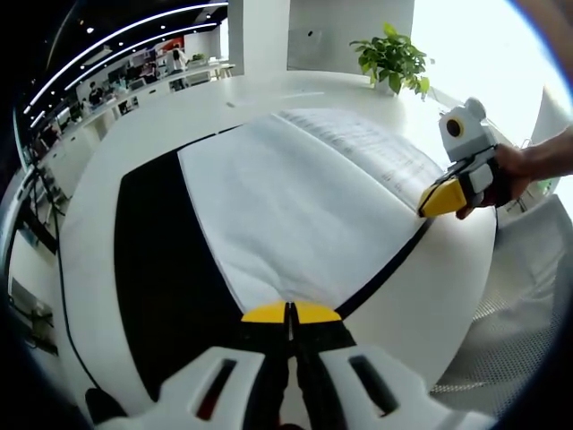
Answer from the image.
[request] Depth order question: does point (320, 339) come after point (263, 187) going away from the camera?
[reply] no
[request] Is it point (295, 252) or point (367, 210) that's closer to the camera?
[reply] point (295, 252)
[request] Is the separation between point (216, 264) and the camera under 30 centimeters?
[reply] yes
[request] Measure how much further back point (192, 84) is relative to point (182, 101).
[reply] roughly 238.8 centimeters
